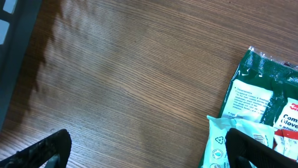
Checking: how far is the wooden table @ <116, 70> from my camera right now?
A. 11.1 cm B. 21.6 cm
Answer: B
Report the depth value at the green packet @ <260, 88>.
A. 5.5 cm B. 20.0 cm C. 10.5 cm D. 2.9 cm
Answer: B
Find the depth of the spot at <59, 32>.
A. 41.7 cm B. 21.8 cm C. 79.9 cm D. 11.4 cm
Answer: B
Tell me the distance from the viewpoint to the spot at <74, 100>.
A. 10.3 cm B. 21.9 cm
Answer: B
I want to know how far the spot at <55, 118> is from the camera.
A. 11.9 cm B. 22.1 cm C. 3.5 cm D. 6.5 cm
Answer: B
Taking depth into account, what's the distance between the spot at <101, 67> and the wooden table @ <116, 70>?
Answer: 2.2 cm.
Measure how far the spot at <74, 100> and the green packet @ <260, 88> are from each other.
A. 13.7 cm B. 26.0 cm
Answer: B
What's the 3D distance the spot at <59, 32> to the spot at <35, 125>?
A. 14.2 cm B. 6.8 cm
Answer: A
